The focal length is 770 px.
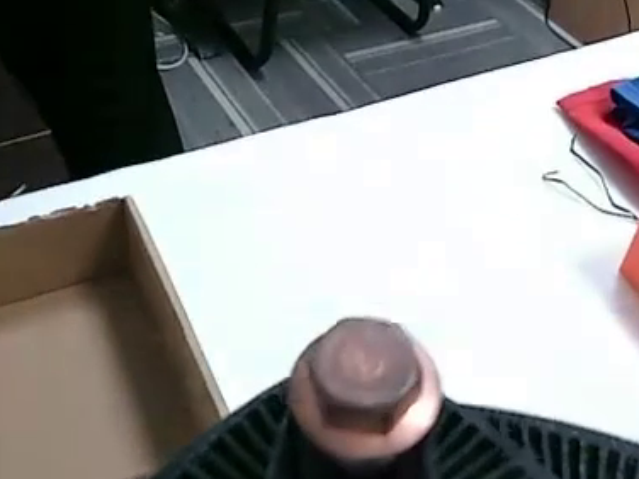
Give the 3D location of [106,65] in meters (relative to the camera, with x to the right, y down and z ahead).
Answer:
(-0.245, -0.201, 0.927)

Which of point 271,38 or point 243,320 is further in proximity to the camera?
point 271,38

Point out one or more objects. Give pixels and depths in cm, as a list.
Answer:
- copper bolt (362, 374): 11.5 cm

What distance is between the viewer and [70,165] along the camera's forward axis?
104.8cm

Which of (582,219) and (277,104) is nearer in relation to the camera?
(582,219)

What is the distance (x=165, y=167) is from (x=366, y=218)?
0.13 metres

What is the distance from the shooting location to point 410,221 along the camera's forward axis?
1.515 feet

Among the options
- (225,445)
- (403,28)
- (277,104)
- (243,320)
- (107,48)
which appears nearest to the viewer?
(225,445)

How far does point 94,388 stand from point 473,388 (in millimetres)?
184

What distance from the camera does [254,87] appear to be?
167.2cm

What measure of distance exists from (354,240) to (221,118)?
1197mm

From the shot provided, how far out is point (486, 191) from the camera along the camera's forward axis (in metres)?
0.48

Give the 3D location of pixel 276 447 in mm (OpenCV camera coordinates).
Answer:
(-6, 31, 115)

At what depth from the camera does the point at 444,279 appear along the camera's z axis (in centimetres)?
43.0

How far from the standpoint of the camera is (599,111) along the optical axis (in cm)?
53.0

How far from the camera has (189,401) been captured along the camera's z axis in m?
0.36

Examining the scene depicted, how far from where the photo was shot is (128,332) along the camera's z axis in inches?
15.70
